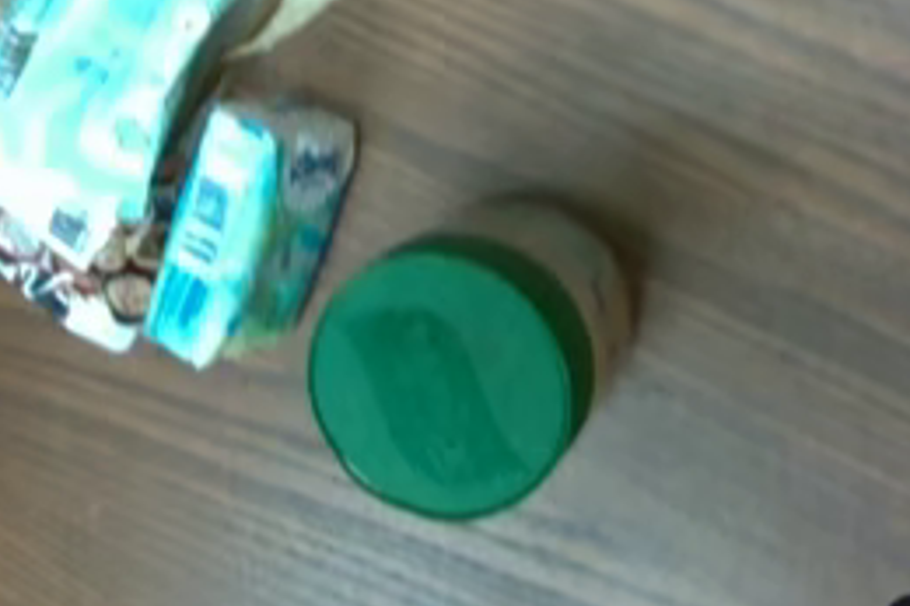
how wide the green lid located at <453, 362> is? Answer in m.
0.068
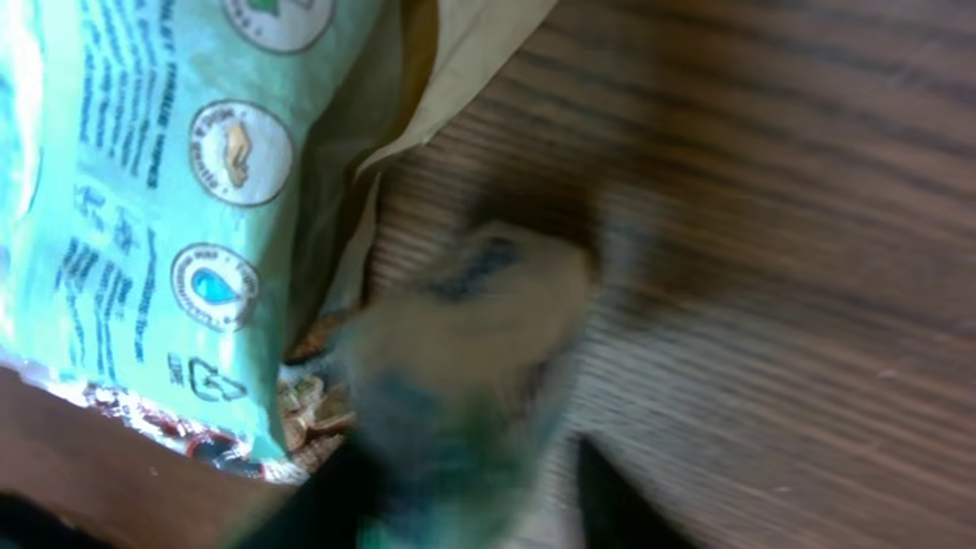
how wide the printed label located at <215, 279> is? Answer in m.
0.012
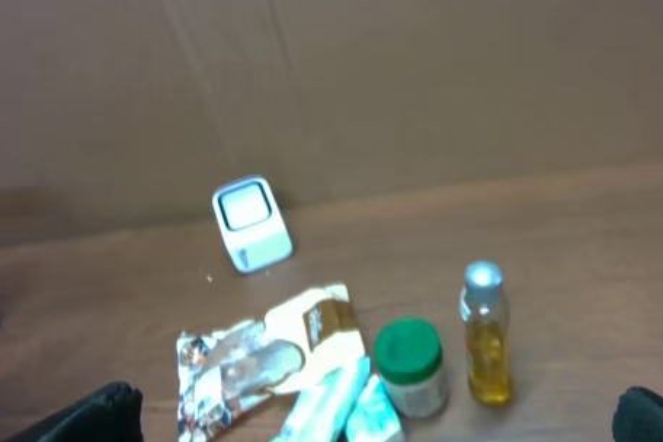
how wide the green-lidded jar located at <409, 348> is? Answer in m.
0.061
